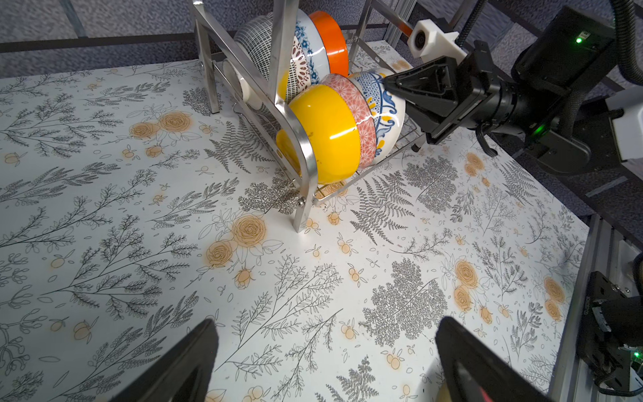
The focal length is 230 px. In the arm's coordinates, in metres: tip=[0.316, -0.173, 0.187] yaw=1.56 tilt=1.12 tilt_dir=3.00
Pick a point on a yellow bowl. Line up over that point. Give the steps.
Yellow bowl: pixel (322, 112)
Spot straight below the gripper: (280, 355)
Gap right in the image ≈ 0.006 m
Gap up in the image ≈ 0.187 m
Image right, in the arm's axes = (cos(yaw), sin(yaw)) = (cos(1.56), sin(1.56)) = (0.011, 1.000)
Image up, in the arm's axes = (-sin(yaw), cos(yaw)) = (-1.000, 0.011)
Move = gap right × image right + gap up × image up = 0.006 × (0.011, 1.000) + 0.187 × (-1.000, 0.011) = (-0.187, 0.008) m
Target = tip + move = (0.316, -0.173) + (-0.187, 0.008) = (0.129, -0.165) m
Length of the move = √((-0.187)² + 0.008²) = 0.187 m
Already lined up (within 0.02 m)? 0.187 ≥ 0.02, so no
